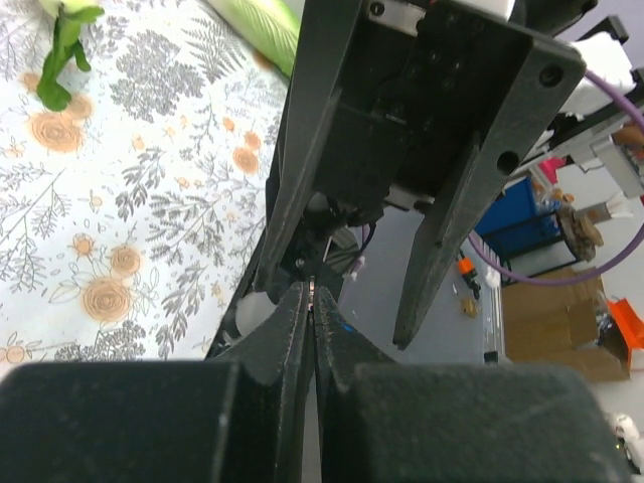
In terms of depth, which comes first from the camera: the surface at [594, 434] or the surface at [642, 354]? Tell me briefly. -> It looks like the surface at [594, 434] is nearer.
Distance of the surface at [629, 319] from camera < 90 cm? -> No.
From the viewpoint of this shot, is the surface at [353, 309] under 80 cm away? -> Yes.
